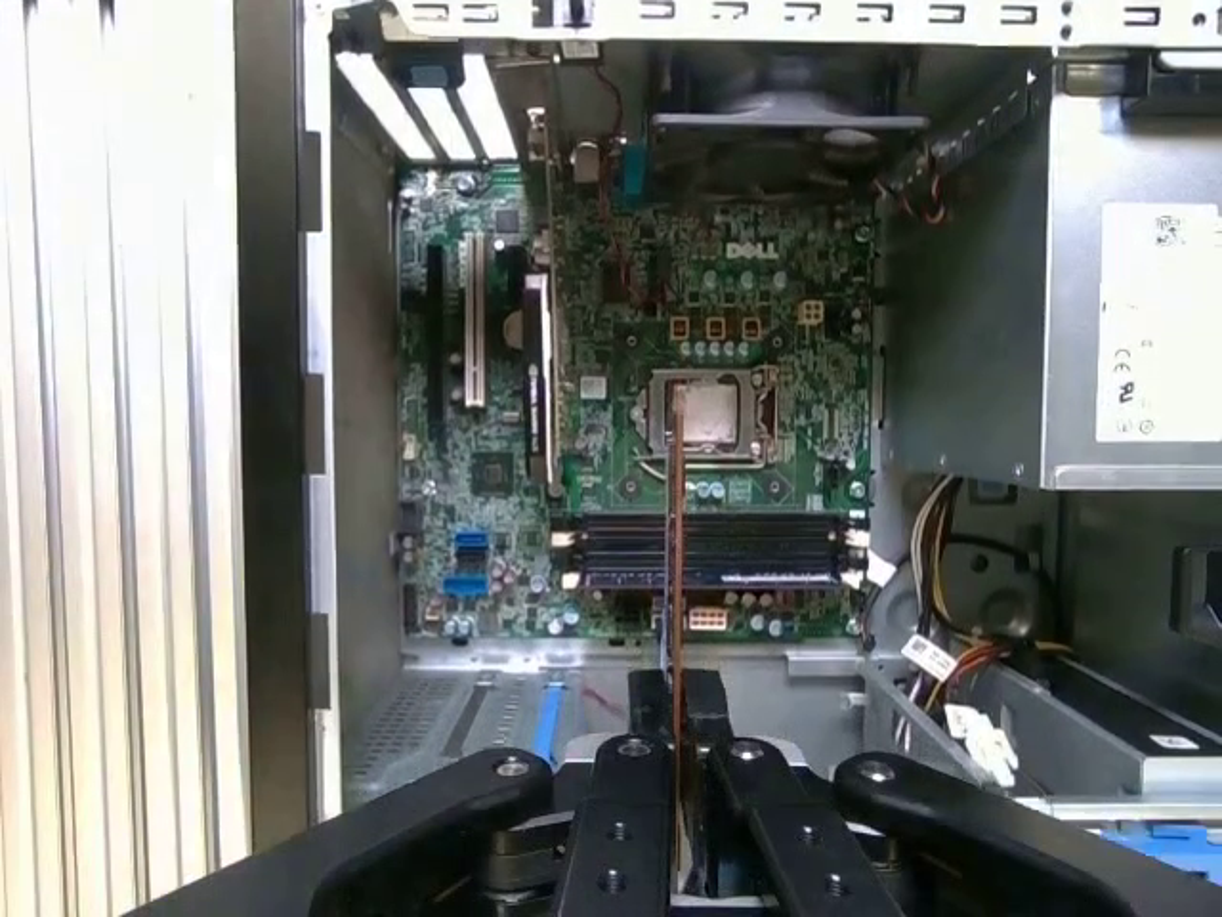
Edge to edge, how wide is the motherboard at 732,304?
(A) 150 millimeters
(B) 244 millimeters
B
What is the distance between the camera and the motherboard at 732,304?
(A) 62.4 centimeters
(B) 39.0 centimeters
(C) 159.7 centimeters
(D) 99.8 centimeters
B
